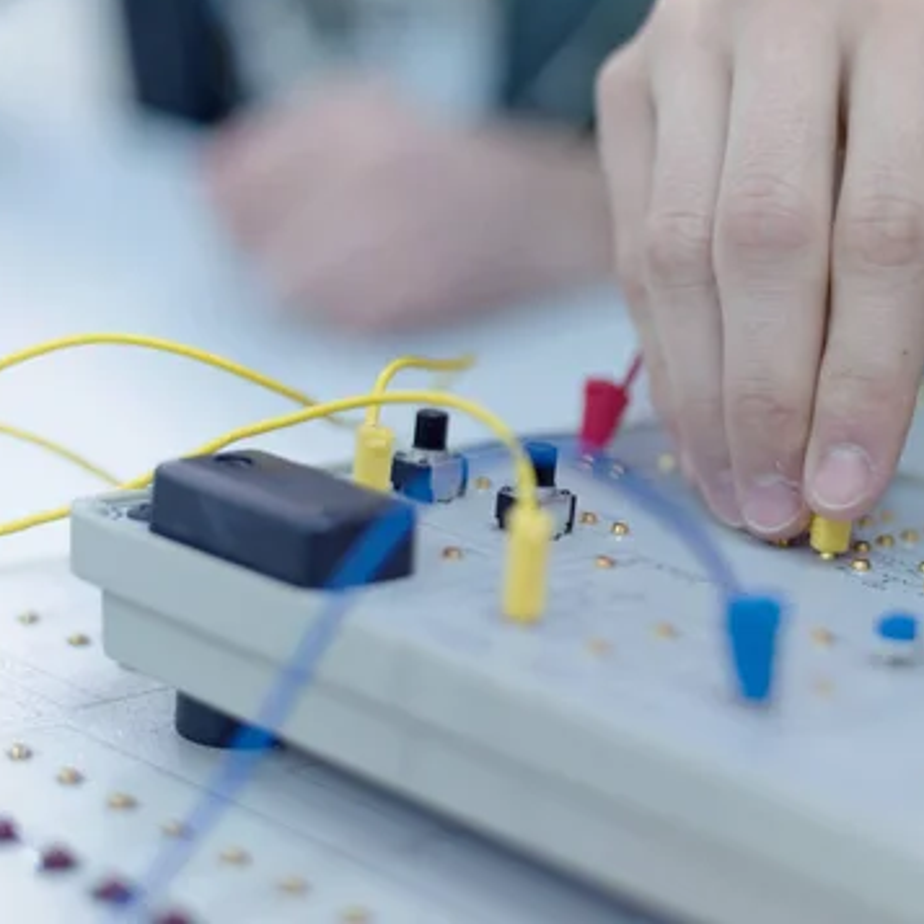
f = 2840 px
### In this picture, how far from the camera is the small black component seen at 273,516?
~43.1 centimetres.

